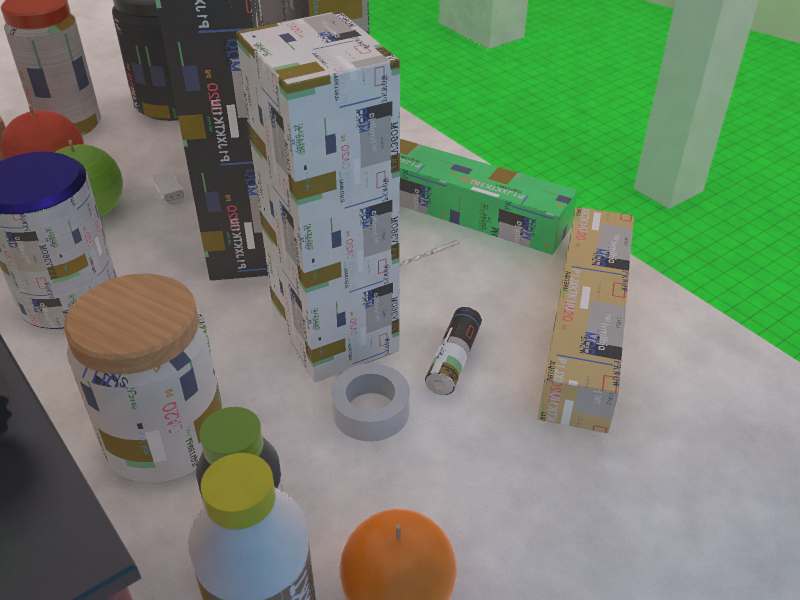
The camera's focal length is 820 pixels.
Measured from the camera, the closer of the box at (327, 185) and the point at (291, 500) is the point at (291, 500).
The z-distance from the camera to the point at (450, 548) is 0.419 m.
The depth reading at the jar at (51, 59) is 0.752 m.
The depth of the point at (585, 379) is 0.513 m.
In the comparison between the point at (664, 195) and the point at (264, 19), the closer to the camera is the point at (264, 19).
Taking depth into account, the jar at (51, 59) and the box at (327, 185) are 0.426 m apart.
